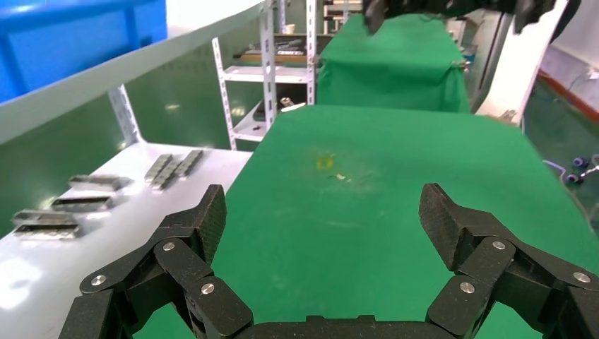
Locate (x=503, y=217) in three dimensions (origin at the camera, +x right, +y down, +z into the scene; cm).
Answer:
(33.2, 7.2, 49.9)

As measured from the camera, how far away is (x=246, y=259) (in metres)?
0.44

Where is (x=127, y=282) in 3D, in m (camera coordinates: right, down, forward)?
(-0.053, 0.034, 0.094)

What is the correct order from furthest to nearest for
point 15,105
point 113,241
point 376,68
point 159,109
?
1. point 159,109
2. point 376,68
3. point 113,241
4. point 15,105

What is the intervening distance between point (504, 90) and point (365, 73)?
0.92m

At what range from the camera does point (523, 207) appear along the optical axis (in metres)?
0.52

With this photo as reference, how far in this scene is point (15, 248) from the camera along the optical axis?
629mm

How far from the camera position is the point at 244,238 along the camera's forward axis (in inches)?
18.43

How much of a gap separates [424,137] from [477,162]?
5.20 inches

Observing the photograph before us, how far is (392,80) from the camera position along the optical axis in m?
1.33

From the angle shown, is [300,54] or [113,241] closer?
[113,241]

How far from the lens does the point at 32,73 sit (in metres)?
0.22

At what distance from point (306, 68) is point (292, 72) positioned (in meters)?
0.09

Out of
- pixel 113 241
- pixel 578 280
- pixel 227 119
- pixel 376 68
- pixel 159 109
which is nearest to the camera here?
pixel 578 280

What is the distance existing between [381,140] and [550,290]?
0.64 m

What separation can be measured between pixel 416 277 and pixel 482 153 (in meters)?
0.39

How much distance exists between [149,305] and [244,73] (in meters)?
1.53

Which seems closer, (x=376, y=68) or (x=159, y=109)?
(x=376, y=68)

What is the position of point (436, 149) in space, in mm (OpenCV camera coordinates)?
(298, -53, 672)

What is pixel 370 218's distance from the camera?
501mm

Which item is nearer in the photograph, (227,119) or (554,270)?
(554,270)

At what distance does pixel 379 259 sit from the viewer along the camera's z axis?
43.2 centimetres

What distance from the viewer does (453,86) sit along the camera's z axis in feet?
4.11
